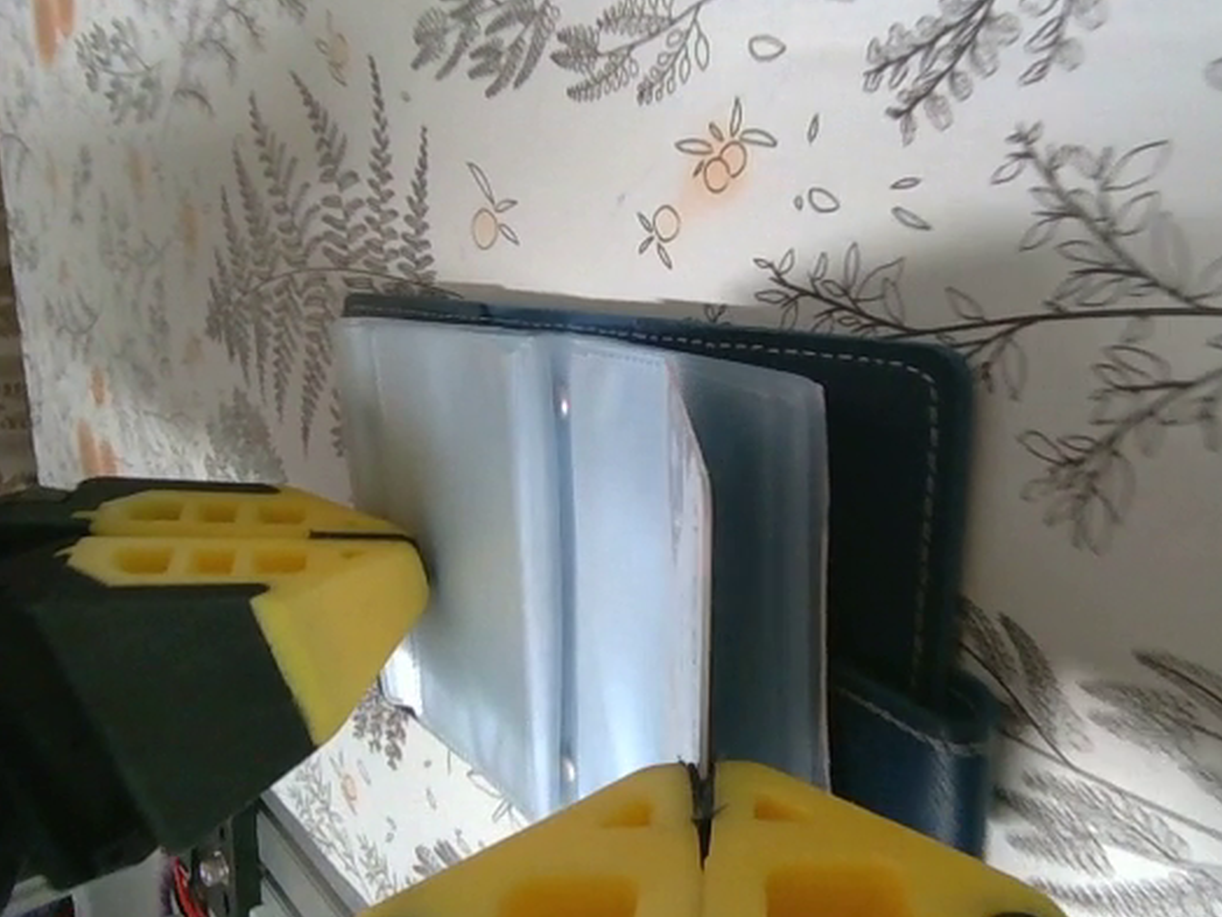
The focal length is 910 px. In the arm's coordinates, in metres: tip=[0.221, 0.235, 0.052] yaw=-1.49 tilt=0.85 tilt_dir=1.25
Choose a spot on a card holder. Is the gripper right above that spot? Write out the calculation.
Card holder: at (913, 719)
Where the gripper would land: (886, 715)
Offset right in the image ≈ 0.004 m
Offset up in the image ≈ 0.001 m
Image right, in the arm's axes = (cos(yaw), sin(yaw)) = (cos(-1.49), sin(-1.49)) = (0.081, -0.997)
Image up, in the arm's axes = (-sin(yaw), cos(yaw)) = (0.997, 0.081)
Move = offset right · image right + offset up · image up = 0.004 · (0.081, -0.997) + 0.001 · (0.997, 0.081) = (0.001, -0.004) m
Goal = tip + move = (0.221, 0.235) + (0.001, -0.004) = (0.222, 0.231) m
Length of the move = √(0.001² + (-0.004)²) = 0.004 m
Lined up (within 0.02 m)? 0.004 < 0.02, so yes
